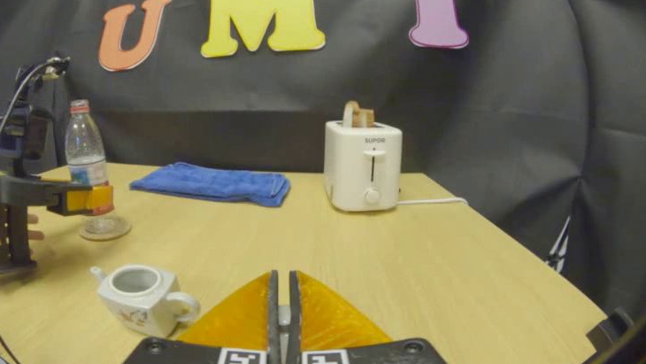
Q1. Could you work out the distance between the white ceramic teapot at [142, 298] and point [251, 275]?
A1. ~15.4 centimeters

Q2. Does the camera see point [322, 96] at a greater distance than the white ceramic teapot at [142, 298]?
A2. yes

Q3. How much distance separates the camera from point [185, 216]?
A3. ~45.5 centimeters

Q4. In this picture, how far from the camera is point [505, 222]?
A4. ~64.6 centimeters

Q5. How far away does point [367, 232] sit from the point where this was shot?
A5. ~43.8 centimeters

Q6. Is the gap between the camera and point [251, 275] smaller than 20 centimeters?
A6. no

